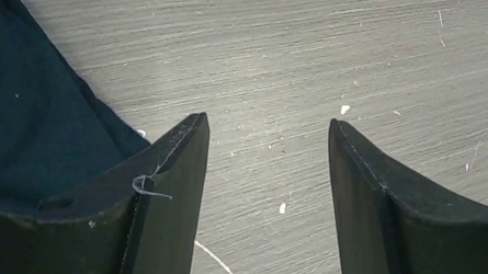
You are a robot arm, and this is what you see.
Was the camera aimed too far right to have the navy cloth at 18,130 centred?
yes
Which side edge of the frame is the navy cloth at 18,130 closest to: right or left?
left
